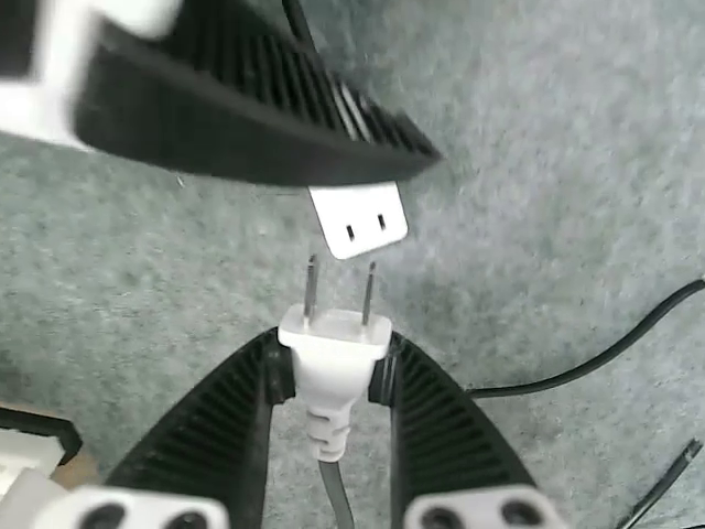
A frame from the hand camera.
What's the depth to the white two-prong plug at [328, 353]? Roughly is fine.
Answer:
113 mm.
What's the depth to the surface at [185, 405]? Roughly is fine.
Answer:
94 mm.
What's the depth to the surface at [554, 233]? Roughly is fine.
Answer:
211 mm.
What's the depth to the surface at [567, 88]? Roughly is fine.
Answer:
190 mm.
